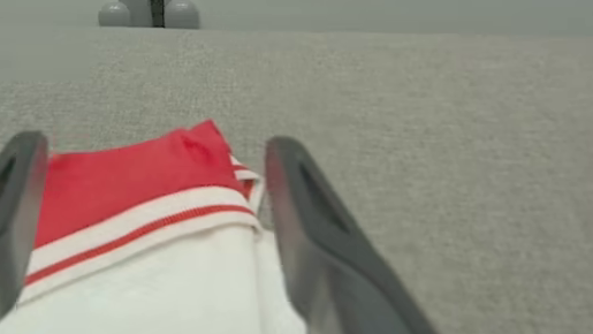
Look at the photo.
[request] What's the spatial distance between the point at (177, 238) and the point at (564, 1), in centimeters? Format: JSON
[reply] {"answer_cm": 58.7}
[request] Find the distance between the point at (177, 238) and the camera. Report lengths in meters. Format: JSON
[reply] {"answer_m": 0.169}
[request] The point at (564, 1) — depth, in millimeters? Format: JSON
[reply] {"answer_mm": 633}
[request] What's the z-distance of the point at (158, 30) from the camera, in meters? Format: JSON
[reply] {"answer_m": 0.325}
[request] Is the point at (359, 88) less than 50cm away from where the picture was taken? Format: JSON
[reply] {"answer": true}
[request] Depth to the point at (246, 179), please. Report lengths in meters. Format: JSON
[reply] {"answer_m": 0.209}
